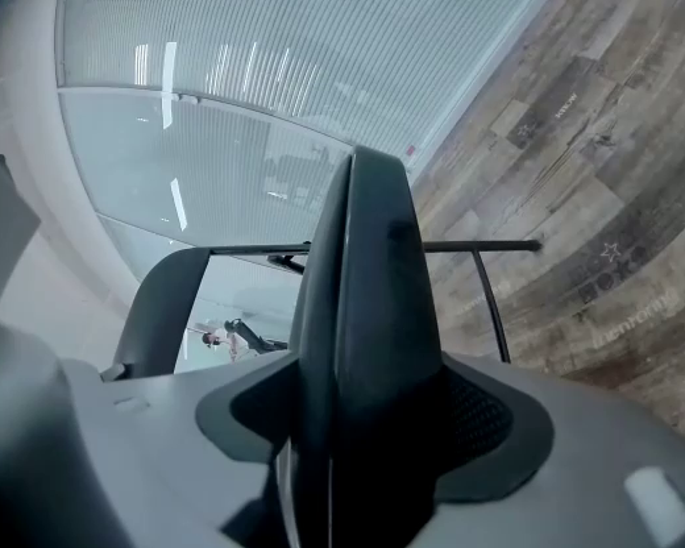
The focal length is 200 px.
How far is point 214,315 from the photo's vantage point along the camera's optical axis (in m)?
2.77

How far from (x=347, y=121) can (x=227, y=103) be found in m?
0.55

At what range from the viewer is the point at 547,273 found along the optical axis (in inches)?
11.28

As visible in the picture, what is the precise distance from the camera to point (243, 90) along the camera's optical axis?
61.2 cm

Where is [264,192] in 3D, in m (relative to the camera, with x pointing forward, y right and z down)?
(1.058, -0.455, -0.451)

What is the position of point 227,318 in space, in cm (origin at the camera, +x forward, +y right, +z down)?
(278.8, -170.7, 66.3)

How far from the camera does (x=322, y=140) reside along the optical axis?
2.604 feet

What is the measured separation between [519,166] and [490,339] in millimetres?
467

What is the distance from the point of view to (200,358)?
344.4 centimetres

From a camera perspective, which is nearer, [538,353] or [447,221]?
[538,353]

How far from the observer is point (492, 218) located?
17.61 inches

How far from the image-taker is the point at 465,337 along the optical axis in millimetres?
464

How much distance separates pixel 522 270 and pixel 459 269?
0.20 metres

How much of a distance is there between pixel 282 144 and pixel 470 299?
100.3 centimetres

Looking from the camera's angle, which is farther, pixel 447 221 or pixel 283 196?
pixel 283 196

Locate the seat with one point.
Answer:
(365, 304)

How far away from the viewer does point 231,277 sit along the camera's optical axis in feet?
6.08

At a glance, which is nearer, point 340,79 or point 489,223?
point 489,223
